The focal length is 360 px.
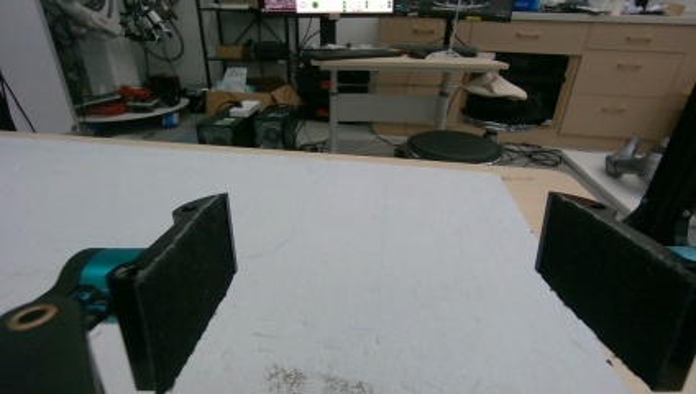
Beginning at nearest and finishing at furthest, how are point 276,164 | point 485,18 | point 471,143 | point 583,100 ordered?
point 276,164 → point 471,143 → point 485,18 → point 583,100

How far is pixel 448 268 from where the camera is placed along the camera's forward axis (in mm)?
258

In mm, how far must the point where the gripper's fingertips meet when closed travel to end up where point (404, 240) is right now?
182

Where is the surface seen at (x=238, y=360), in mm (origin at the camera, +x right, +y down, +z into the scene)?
(-57, 85, 185)

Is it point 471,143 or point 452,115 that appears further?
point 452,115

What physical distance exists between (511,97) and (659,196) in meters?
0.635

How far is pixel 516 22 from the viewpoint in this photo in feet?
7.204

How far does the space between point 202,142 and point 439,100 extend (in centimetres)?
118.3

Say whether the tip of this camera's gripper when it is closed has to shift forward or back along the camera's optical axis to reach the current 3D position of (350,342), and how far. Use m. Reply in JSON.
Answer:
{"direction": "forward", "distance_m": 0.085}

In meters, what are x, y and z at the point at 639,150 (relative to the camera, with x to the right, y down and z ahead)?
(1.937, -0.311, 2.349)

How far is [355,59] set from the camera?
140.0cm

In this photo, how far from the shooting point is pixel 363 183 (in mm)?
381

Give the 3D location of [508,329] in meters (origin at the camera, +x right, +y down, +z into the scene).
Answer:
(0.094, 0.078, 0.209)

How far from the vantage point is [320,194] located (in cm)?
35.3

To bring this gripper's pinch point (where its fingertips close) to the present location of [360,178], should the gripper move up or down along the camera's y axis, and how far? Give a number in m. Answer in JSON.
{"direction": "up", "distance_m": 0.029}

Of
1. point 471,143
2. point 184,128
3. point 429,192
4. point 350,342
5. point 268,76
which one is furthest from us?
point 268,76

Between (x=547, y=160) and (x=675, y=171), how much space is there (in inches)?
58.95

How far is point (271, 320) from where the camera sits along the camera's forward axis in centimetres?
20.9

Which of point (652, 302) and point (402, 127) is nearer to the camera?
point (652, 302)

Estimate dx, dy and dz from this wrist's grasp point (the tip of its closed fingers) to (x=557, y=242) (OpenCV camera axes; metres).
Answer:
(0.047, 0.004, -0.017)

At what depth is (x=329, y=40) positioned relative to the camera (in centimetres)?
173.0

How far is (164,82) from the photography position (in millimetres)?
2897

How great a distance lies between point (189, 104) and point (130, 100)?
549 millimetres

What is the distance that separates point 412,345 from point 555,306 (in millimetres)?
103

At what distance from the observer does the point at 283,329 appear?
0.670 feet

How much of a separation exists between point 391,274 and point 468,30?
7.932 ft

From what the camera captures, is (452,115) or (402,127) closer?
(452,115)
